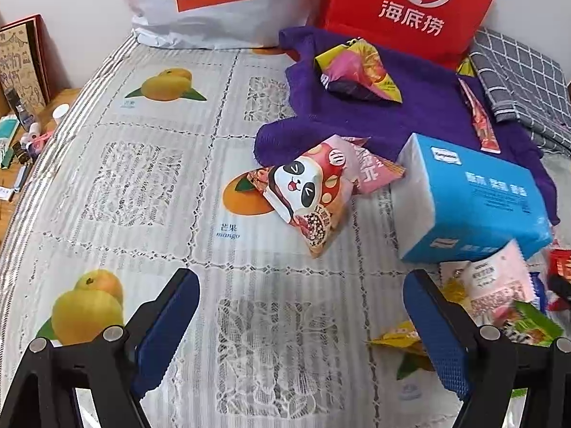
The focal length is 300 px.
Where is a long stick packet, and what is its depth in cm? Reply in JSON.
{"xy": [480, 119], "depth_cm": 34.6}
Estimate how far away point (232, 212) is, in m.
0.214
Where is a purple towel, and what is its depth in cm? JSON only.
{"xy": [409, 100], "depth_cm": 34.9}
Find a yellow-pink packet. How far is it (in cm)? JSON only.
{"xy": [355, 71], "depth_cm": 28.3}
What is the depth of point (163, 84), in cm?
28.0
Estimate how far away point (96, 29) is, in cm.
40.1
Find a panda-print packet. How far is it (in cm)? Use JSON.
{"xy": [307, 196], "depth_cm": 19.2}
